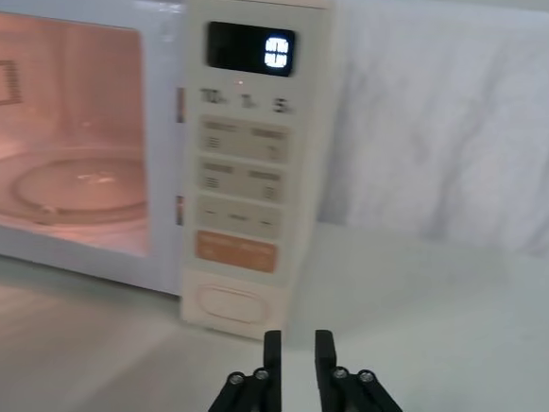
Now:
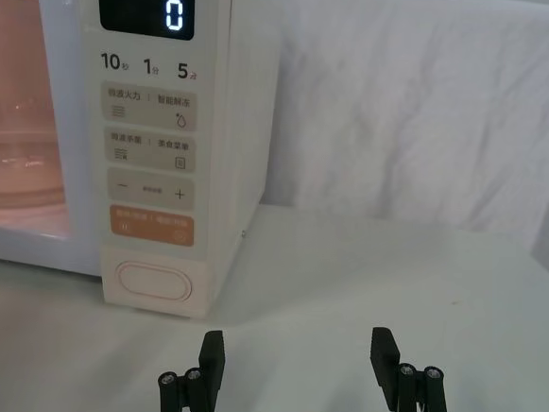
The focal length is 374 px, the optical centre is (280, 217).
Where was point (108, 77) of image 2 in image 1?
[206, 111]
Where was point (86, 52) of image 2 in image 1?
[187, 87]
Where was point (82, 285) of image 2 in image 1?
[156, 302]
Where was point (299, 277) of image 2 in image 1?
[362, 301]
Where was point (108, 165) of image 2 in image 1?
[198, 193]
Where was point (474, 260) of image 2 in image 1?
[541, 288]
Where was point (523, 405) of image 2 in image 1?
out of view
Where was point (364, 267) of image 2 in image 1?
[426, 293]
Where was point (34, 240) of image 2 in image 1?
[115, 258]
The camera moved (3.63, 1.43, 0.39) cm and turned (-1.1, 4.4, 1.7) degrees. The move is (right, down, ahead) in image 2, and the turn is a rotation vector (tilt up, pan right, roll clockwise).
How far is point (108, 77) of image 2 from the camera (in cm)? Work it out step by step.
Match in image 1: (206, 111)
Lens distortion: small
Corrected for the turn = (206, 111) rotated by (1.1, -4.4, -1.7) degrees = (172, 104)
Disparity in x = 172 - 108 = 64 px
Pixels from centre = 172 - 280 = -108 px
Depth = (focal length * move right - pixels from centre * move ahead) / disparity = (374 * 3.63 - (-108) * 0.39) / 64 = (1357.62 - (-42.12)) / 64 = 1399.74 / 64 = 21.9 cm
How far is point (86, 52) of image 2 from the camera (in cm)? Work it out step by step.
Match in image 1: (187, 87)
Lens distortion: small
Corrected for the turn = (187, 87) rotated by (1.1, -4.4, -1.7) degrees = (151, 79)
Disparity in x = 151 - 86 = 65 px
Pixels from centre = 151 - 280 = -129 px
Depth = (focal length * move right - pixels from centre * move ahead) / disparity = (374 * 3.63 - (-129) * 0.39) / 65 = (1357.62 - (-50.31)) / 65 = 1407.93 / 65 = 21.7 cm
